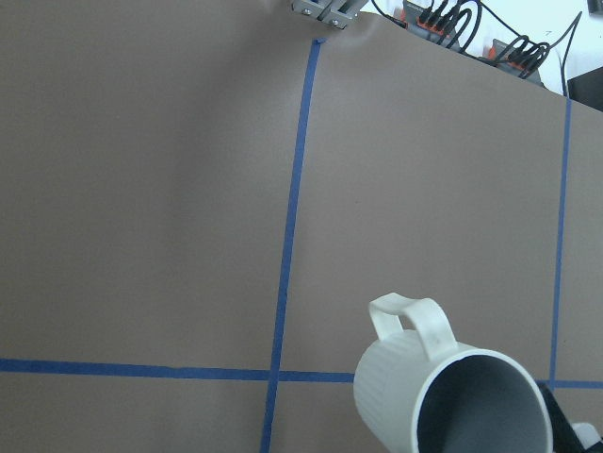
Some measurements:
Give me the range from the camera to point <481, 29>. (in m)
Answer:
Maybe 0.698 meters.
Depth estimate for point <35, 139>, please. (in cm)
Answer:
Approximately 35.9 centimeters.
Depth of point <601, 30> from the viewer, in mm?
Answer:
836 millimeters or so.
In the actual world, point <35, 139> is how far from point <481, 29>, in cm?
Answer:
Around 65.7 centimeters, point to point.
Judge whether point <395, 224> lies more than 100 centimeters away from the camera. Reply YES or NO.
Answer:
NO
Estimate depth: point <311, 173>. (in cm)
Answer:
The depth is 45.7 centimeters.
